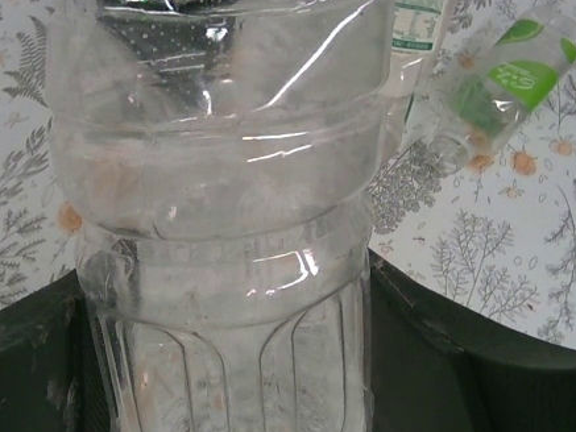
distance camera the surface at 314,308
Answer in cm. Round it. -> 11 centimeters
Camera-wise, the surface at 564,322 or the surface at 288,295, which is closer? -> the surface at 288,295
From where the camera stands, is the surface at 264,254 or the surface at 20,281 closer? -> the surface at 264,254
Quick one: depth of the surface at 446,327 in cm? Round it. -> 9 centimeters
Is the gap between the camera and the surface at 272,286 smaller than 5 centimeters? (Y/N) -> N
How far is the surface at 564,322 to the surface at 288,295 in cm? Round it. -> 36 centimeters
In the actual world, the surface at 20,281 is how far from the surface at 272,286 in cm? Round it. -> 35 centimeters
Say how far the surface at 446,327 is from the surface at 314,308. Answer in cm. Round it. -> 3 centimeters
